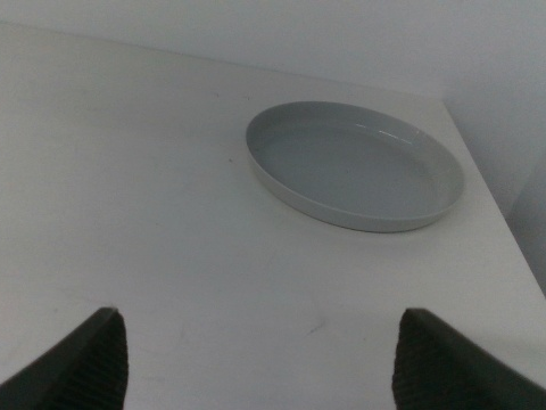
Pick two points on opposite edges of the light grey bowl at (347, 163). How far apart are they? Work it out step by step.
Real span ≈ 18.0 cm
Opposite edges: (246, 140), (459, 194)
Span in the image = √((459 - 246)² + (194 - 140)²) = 220 px
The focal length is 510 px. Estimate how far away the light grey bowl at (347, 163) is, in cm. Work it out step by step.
Depth = focal length · real span / span in the image = 510 · 18.0 / 220 = 41.7 cm
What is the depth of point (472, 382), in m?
0.085
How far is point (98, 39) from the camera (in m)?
0.616
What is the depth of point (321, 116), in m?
0.505
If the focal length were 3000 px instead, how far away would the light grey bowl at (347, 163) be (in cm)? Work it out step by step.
Depth = focal length · real span / span in the image = 3000 · 18.0 / 220 = 245.5 cm
